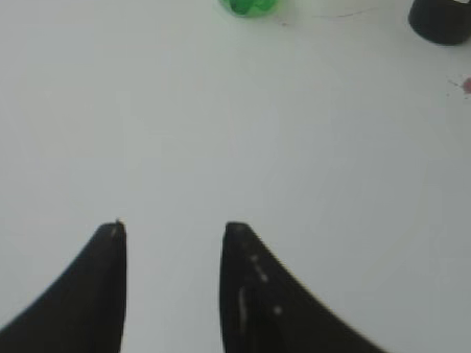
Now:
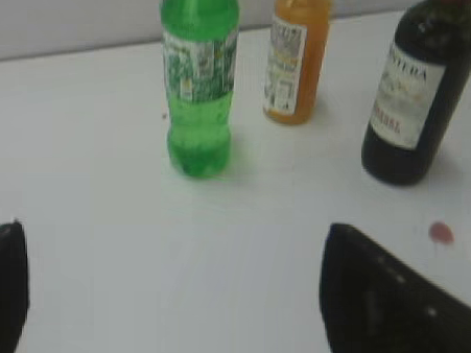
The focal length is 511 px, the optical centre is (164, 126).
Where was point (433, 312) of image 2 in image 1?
on the gripper
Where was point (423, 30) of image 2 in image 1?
out of view
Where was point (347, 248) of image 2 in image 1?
on the gripper
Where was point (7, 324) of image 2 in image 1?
on the gripper
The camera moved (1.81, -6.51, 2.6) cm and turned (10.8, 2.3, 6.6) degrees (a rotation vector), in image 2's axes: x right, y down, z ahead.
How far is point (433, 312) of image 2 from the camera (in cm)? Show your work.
Same point in image 1: it moves with the camera, so can't triangulate
Estimated depth ≈ 8.1 cm
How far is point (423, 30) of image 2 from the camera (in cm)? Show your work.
Same point in image 1: out of view, so can't triangulate
Estimated depth ≈ 37.9 cm
